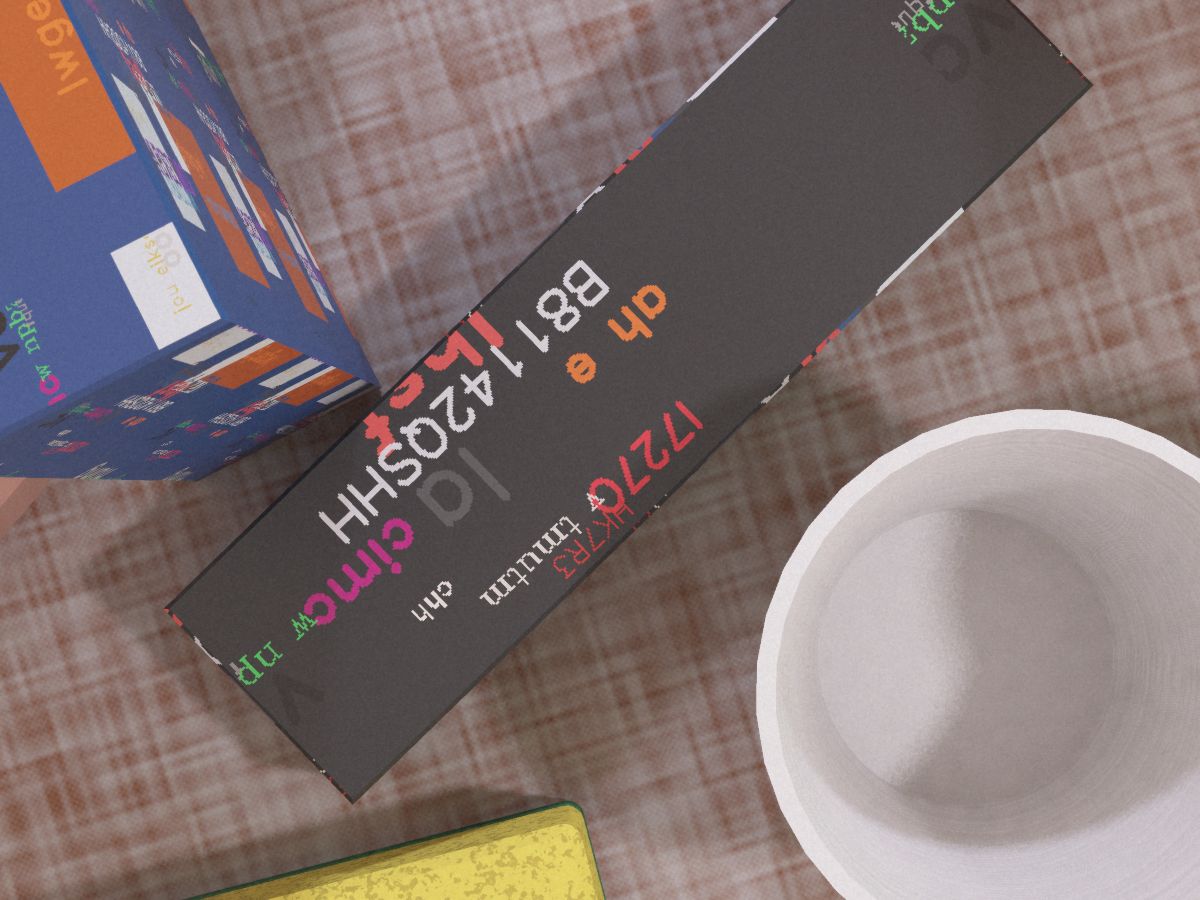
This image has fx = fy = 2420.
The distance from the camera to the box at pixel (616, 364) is 0.421 metres.
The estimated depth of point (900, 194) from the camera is 0.422 metres.
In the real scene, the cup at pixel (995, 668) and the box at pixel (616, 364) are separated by 0.095 metres, point to point.
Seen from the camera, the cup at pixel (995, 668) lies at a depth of 0.451 metres.
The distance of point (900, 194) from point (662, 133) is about 0.043 metres.
